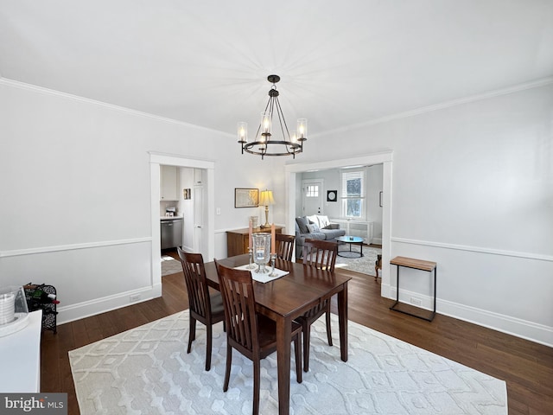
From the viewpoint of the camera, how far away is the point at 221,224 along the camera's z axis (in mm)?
4578

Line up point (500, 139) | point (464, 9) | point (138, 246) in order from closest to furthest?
point (464, 9) → point (500, 139) → point (138, 246)

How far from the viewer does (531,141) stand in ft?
8.52

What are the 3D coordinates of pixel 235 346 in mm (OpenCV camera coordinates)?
(-303, 1025, 1852)

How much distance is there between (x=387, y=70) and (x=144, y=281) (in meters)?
3.91

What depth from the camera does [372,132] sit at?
3.78m

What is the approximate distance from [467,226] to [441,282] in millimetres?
783

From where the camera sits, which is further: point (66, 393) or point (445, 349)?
point (445, 349)

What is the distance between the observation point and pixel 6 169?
2572 mm

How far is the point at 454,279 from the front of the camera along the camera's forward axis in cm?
311

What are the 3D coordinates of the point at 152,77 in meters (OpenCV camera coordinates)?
(-1.21, -1.27, 2.44)

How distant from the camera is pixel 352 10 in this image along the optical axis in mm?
1576

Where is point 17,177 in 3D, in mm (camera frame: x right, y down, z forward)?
(-2716, -313, 2629)

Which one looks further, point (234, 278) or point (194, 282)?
point (194, 282)

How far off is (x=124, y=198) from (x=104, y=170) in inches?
16.2

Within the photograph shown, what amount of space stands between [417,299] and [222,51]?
3.69 m

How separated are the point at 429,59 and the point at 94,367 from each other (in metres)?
3.90

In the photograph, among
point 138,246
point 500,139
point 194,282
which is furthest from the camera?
point 138,246

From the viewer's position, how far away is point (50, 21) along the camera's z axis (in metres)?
1.67

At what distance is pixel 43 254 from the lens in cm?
279

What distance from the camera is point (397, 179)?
3.57 m

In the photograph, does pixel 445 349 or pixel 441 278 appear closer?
pixel 445 349

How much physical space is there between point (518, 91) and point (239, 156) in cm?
389
